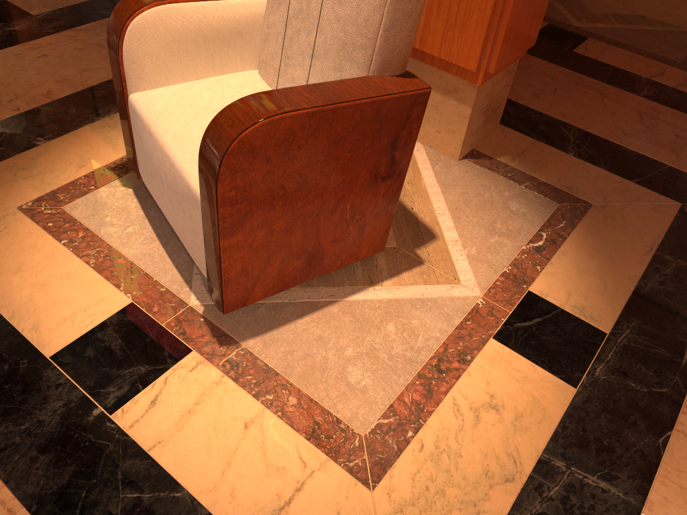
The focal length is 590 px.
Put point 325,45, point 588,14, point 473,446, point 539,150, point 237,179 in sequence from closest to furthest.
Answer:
1. point 237,179
2. point 473,446
3. point 325,45
4. point 539,150
5. point 588,14

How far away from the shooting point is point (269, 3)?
1687 mm

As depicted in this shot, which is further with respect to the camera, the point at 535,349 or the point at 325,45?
the point at 535,349

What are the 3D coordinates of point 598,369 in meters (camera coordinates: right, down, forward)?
(0.67, 0.36, 1.56)

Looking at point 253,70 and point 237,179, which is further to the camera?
point 253,70

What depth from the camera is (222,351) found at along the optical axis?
1.49 m

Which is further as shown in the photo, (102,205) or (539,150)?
(539,150)

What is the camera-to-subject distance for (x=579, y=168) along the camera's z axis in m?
2.27

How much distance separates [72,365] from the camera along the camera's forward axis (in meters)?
1.42

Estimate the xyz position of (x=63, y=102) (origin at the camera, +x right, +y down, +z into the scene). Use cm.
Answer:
(-107, -50, 227)

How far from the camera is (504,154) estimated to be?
2289mm

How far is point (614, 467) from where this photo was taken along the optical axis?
4.46 feet

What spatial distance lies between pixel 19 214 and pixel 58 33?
4.15 ft

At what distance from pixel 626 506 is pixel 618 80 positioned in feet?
7.17

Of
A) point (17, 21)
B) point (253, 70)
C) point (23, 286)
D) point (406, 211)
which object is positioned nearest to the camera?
point (23, 286)

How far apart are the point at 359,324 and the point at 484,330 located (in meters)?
0.34

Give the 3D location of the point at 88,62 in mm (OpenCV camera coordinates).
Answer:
(-1078, -727, 2516)

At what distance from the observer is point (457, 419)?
141 centimetres

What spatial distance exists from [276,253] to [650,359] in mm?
1045

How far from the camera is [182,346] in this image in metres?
1.49

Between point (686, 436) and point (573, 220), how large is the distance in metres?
0.80

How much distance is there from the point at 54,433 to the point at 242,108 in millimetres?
813

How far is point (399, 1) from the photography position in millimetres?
1332
